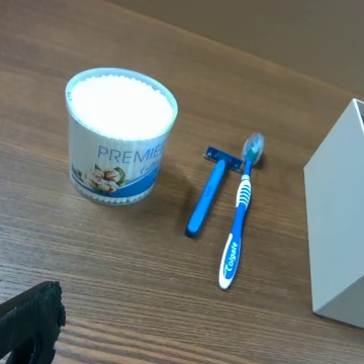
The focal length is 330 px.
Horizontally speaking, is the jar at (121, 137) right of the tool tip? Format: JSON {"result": false}
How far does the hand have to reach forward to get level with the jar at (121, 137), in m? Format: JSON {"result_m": 0.143}
